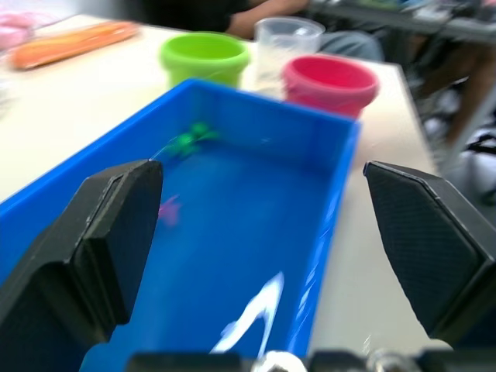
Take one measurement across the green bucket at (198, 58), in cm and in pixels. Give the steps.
Real size ~ 10.5 cm
Endpoints: (160, 58), (249, 60)
Size in pixels = sqrt((249 - 160)**2 + (60 - 58)**2) = 89 px
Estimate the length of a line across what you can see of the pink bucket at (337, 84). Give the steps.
Real size ~ 10.8 cm
Endpoints: (284, 71), (376, 95)
Size in pixels = sqrt((376 - 284)**2 + (95 - 71)**2) = 95 px
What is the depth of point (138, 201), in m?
0.074
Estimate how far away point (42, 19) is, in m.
0.636
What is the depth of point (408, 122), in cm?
49.1
